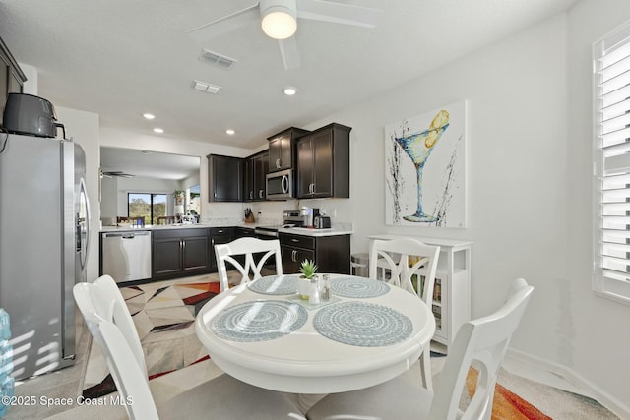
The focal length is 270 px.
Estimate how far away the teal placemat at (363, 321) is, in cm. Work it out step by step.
Opposite edges: (314, 317), (413, 331)
Actual span ~ 37.6 cm
Apparent span = sqrt((413 - 314)**2 + (331 - 317)**2) = 100 px
Depth = focal length * actual span / apparent span = 270 * 37.6 / 100 = 101.5 cm
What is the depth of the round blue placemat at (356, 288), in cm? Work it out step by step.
Opposite edges: (330, 286), (390, 289)
Actual span ~ 32.9 cm
Apparent span = sqrt((390 - 330)**2 + (289 - 286)**2) = 60 px
Depth = focal length * actual span / apparent span = 270 * 32.9 / 60 = 148.1 cm
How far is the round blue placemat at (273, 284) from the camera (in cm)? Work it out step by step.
Opposite edges: (248, 285), (297, 285)
Actual span ~ 27.8 cm
Apparent span = 297 - 248 = 49 px
Depth = focal length * actual span / apparent span = 270 * 27.8 / 49 = 153.2 cm
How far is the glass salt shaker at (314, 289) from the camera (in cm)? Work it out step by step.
Opposite edges: (314, 275), (314, 304)
Actual span ~ 13.1 cm
Apparent span = 304 - 275 = 29 px
Depth = focal length * actual span / apparent span = 270 * 13.1 / 29 = 122.0 cm
